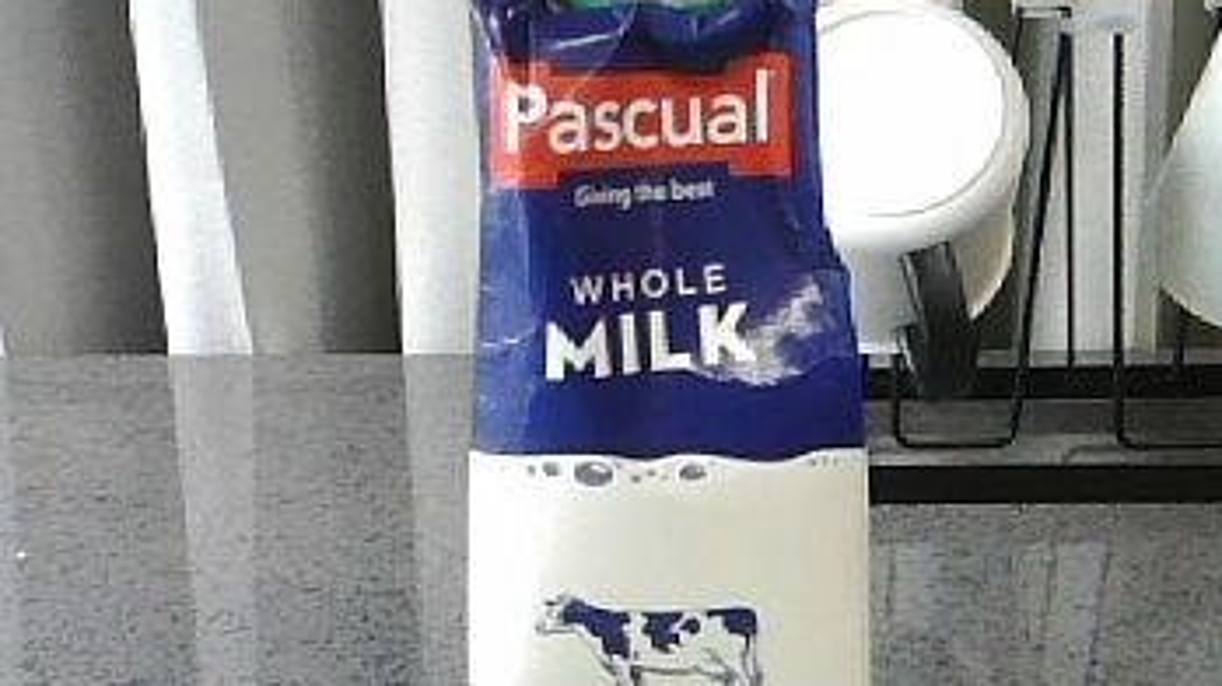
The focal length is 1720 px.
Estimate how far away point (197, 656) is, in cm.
46.8
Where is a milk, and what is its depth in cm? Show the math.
Pixel: (667, 390)
Opposite edges: (474, 423), (863, 423)
Size in the image = 863 − 474 = 389 px
Real size ≈ 6.4 cm
Distance from the camera = focal length × real size / size in the image = 1720 × 6.4 / 389 = 28.3 cm
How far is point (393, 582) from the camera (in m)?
0.516
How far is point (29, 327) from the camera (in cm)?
77.1
